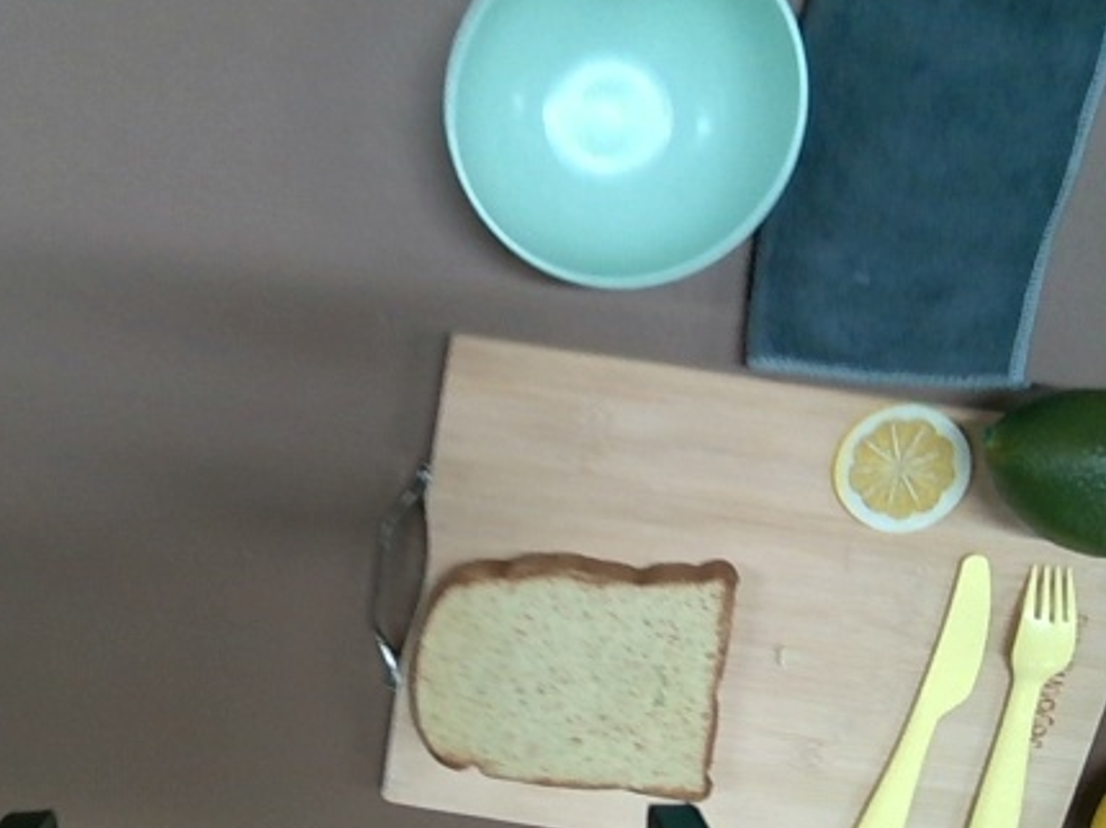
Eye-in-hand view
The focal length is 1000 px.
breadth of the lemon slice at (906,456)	5.6 centimeters
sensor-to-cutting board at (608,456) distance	44.7 centimeters
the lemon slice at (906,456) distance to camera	43.4 centimeters
